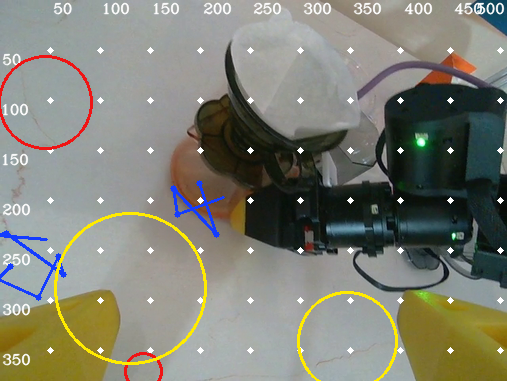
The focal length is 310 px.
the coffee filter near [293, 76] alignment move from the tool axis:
right: 2.3 centimetres and up: 5.1 centimetres
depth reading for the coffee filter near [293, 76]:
20.3 centimetres
